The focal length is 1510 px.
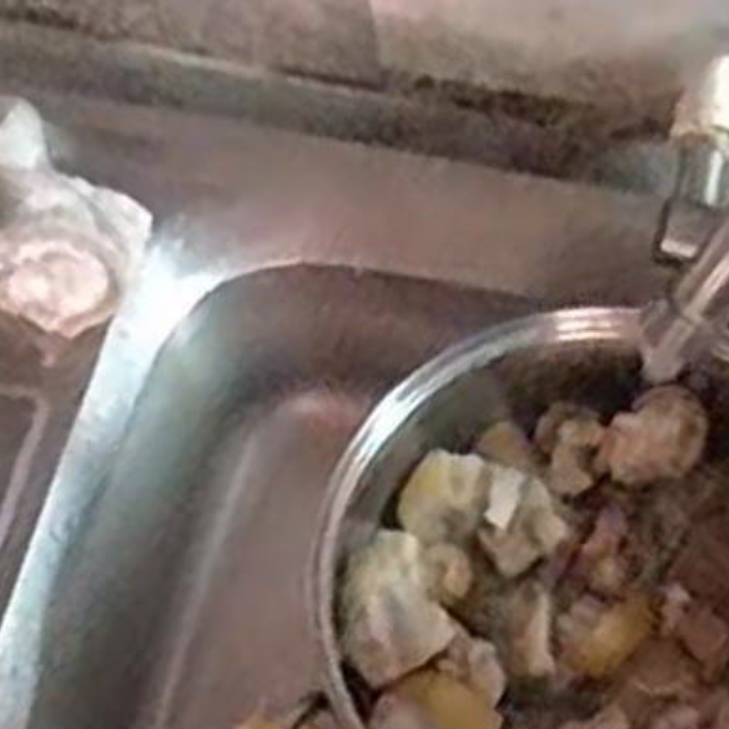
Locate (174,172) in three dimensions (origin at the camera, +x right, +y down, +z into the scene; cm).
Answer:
(-9.3, -9.4, 75.3)

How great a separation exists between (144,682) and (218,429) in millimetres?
142

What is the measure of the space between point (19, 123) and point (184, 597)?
0.27 metres

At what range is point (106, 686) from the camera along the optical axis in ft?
2.62

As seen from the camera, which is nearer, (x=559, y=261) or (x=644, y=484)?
(x=644, y=484)

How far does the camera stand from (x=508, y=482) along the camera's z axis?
2.102 ft

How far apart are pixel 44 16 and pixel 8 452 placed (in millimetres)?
227

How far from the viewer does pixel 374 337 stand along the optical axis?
2.678ft

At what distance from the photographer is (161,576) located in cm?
82.0

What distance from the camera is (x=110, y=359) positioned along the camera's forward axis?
0.73 metres

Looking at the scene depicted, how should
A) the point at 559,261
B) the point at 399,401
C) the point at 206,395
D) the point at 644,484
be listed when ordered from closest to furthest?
1. the point at 399,401
2. the point at 644,484
3. the point at 559,261
4. the point at 206,395

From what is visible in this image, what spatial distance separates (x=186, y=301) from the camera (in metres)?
0.74

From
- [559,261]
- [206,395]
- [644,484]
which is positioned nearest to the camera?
[644,484]

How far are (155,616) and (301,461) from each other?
0.386 feet

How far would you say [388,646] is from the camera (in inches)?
23.71

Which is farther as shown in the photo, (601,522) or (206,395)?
(206,395)

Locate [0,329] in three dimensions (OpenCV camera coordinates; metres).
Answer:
(-0.175, -0.016, 0.739)

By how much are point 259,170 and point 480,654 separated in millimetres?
269

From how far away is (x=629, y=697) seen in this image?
610 mm

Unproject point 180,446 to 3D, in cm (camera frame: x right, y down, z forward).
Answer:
(-9.8, 4.4, 81.2)

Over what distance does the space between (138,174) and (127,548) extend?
19.9 centimetres

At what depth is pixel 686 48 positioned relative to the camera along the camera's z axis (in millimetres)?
657

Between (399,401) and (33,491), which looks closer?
(399,401)
